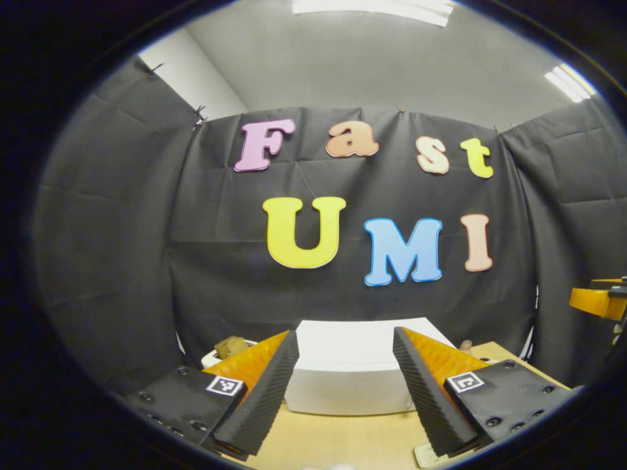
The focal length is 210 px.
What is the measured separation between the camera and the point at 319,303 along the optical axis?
0.813 m

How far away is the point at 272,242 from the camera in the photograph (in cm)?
86.5

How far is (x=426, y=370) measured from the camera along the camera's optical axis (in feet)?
0.237

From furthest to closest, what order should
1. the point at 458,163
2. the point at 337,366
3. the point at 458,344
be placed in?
the point at 458,163 → the point at 458,344 → the point at 337,366

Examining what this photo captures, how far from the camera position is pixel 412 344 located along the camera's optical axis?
103 millimetres

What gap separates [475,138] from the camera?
3.065 ft

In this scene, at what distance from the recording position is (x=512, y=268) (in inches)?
28.43

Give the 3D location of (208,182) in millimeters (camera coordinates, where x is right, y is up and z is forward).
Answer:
(-538, 295, 925)

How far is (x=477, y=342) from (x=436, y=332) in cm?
62.5

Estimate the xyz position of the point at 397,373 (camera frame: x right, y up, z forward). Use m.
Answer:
(0.169, -0.345, 0.333)

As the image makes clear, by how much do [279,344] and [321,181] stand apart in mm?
896

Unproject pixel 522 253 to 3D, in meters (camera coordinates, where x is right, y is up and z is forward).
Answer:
(1.155, -0.116, 0.720)

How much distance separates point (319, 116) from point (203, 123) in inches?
29.30

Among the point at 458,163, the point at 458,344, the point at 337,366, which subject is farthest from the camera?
the point at 458,163

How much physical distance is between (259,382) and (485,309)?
1148 mm

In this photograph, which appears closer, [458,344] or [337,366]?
[337,366]

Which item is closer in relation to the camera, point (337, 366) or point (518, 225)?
point (337, 366)

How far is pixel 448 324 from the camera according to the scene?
2.460 ft

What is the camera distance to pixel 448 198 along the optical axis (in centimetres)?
87.0

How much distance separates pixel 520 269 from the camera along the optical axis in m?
0.703

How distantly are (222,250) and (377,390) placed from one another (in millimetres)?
810

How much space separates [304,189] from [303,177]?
0.248 feet
